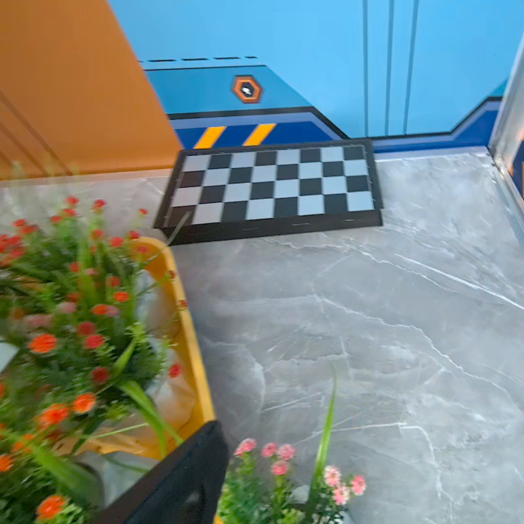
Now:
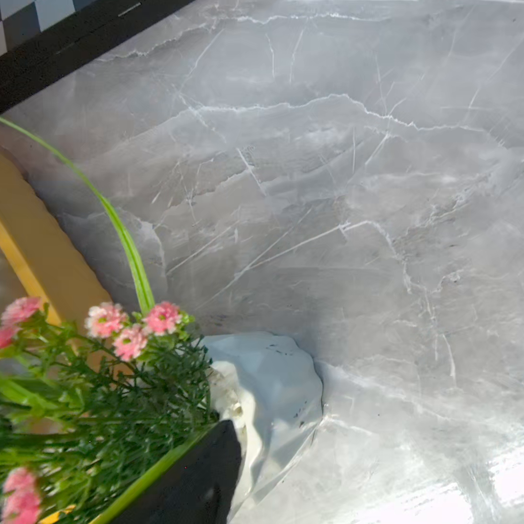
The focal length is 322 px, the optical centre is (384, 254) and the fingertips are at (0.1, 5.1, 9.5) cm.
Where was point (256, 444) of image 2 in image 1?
out of view
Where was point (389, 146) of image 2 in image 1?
[443, 377]
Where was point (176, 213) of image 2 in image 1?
[283, 366]
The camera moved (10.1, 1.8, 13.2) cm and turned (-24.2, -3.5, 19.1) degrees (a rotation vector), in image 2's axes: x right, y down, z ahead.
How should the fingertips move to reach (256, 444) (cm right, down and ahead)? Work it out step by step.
Same point in image 1: out of view, so can't triangulate
Estimated depth: about 14.5 cm
Right of the camera: about -5.8 cm
Down from the camera: about 8.0 cm
Offset = (right, down, depth) - fingertips = (-5.8, 8.0, 14.5) - (0.1, 5.1, 9.5) = (-5.9, 2.9, 5.0) cm
Between the fingers? no
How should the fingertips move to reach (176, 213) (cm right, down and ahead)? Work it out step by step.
Same point in image 1: (283, 366)
Lens distortion: small
With the camera's turn undone = (283, 366) rotated by (24.2, 3.5, -19.1) degrees = (327, 249)
Disparity in x = 327 - 176 = 151 px
Pixels from centre = 327 - 384 = -57 px
Depth = (focal length * move right - pixels from centre * move ahead) / disparity = (322 * 10.1 - (-57) * 13.2) / 151 = (3252.2 - (-752.4)) / 151 = 4004.6 / 151 = 26.5 cm
Right of the camera: about -17.1 cm
Down from the camera: about -3.1 cm
Offset = (right, down, depth) - fingertips = (-17.1, -3.1, 26.5) - (0.1, 5.1, 9.5) = (-17.2, -8.2, 17.0) cm
Between the fingers? no
